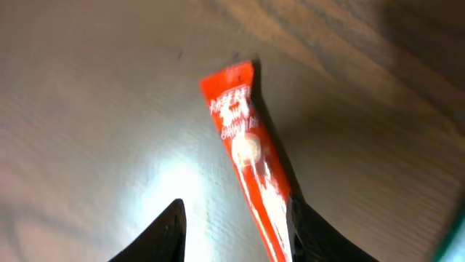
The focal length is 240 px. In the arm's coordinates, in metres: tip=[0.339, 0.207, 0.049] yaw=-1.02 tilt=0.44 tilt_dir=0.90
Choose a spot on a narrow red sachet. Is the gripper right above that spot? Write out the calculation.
Narrow red sachet: pixel (247, 160)
Going straight down, the gripper lands at: (243, 187)
Error right in the image ≈ 0.002 m
Error up in the image ≈ 0.017 m
Image right, in the arm's axes = (cos(yaw), sin(yaw)) = (cos(-1.02), sin(-1.02)) = (0.523, -0.852)
Image up, in the arm's axes = (-sin(yaw), cos(yaw)) = (0.852, 0.523)
Move = error right × image right + error up × image up = 0.002 × (0.523, -0.852) + 0.017 × (0.852, 0.523) = (0.016, 0.007) m
New position = tip + move = (0.339, 0.207) + (0.016, 0.007) = (0.355, 0.214) m
Length of the move = √(0.016² + 0.007²) = 0.017 m
Lined up (within 0.02 m)? 0.017 < 0.02, so yes
